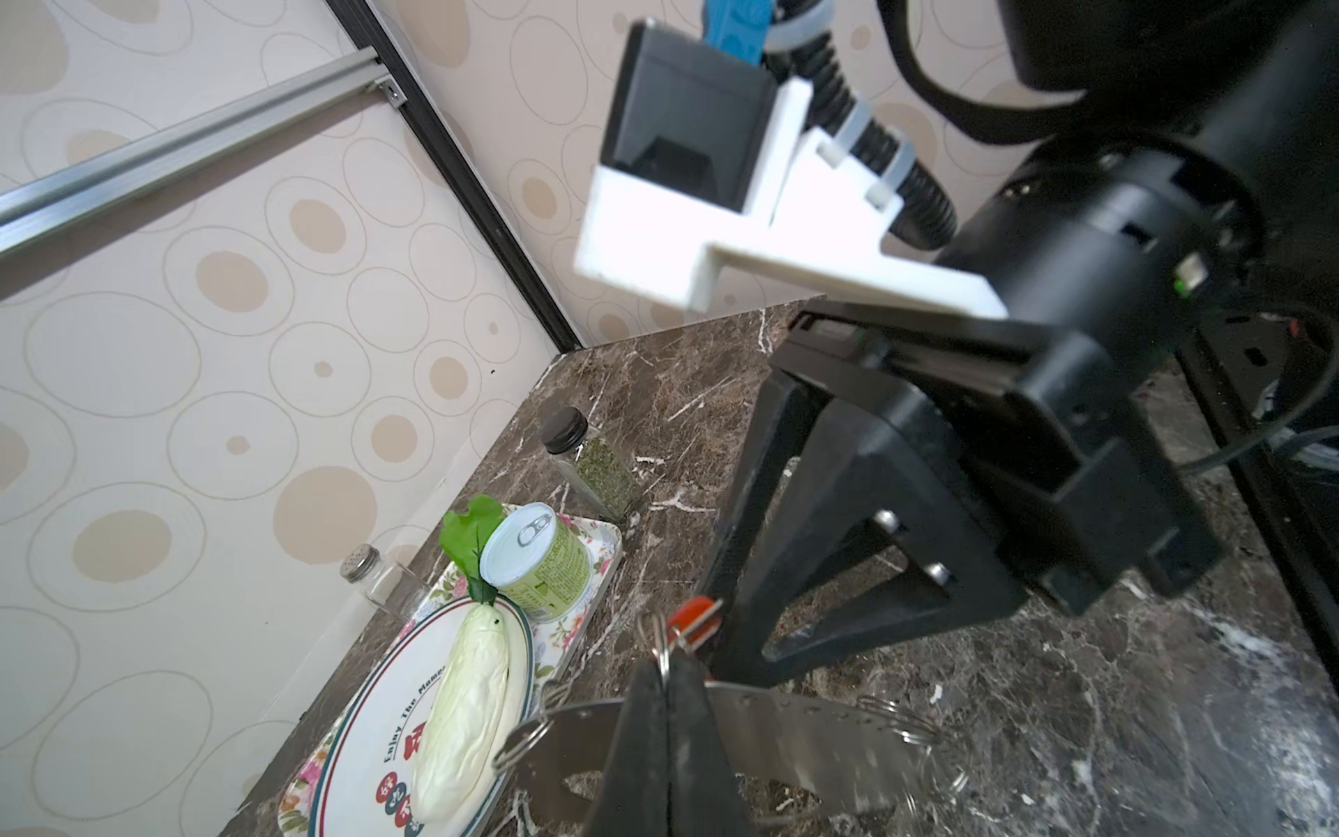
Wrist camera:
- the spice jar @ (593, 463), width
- 0.05 metres.
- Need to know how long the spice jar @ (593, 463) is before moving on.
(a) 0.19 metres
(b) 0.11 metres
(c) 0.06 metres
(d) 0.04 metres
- b
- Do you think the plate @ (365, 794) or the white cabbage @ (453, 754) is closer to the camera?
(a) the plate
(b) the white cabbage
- b
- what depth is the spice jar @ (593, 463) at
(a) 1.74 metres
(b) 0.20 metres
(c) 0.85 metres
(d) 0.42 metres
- d
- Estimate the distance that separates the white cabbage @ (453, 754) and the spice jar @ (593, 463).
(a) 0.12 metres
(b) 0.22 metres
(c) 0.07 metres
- b
